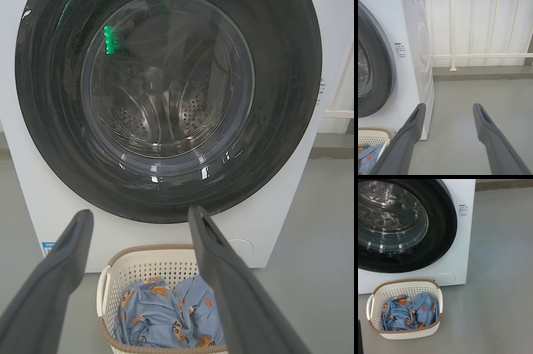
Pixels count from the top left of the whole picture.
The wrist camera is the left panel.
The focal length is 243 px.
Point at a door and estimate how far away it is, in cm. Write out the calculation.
Position in the image: (276, 123)
Endpoints: (21, 111), (312, 111)
Size in pixels = 312 - 21 = 291 px
Real size ≈ 48.0 cm
Depth = focal length · real size / size in pixels = 243 · 48.0 / 291 = 40.1 cm
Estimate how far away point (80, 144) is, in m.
0.446
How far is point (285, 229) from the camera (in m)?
0.813
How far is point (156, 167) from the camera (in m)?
0.509
